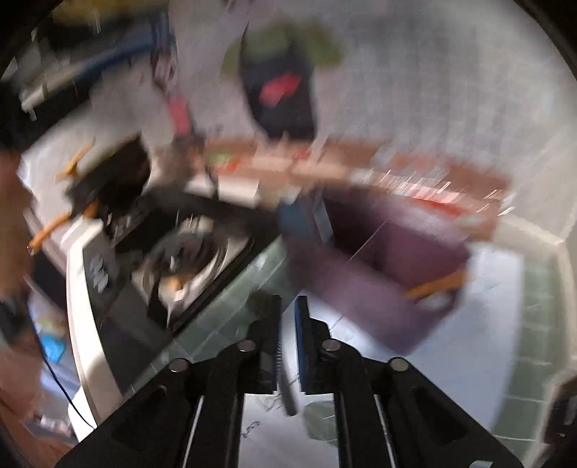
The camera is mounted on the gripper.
Operator: From the camera's point of view, which is nearer: the point at (223,341) or the point at (309,344)?
Robot: the point at (309,344)
Operator: How far is the point at (151,86) from where the picture was taken? Spell it out.
Robot: forty-nine centimetres
Operator: Range to the point at (159,313)? Spell it out.
Robot: twenty-five centimetres
Operator: Where along the depth axis is the point at (369,288), counting from the camera? Spell it out.
Robot: sixteen centimetres
Operator: am i right that the point at (428,151) is further from camera than the point at (211,226)
Robot: no
Operator: How far does the point at (309,344) sit from the point at (159,313)? Spell it out.
Robot: twenty-six centimetres
Operator: What distance is there between the point at (211,226) and the point at (151,86)? Spell it out.
Robot: fifty-nine centimetres
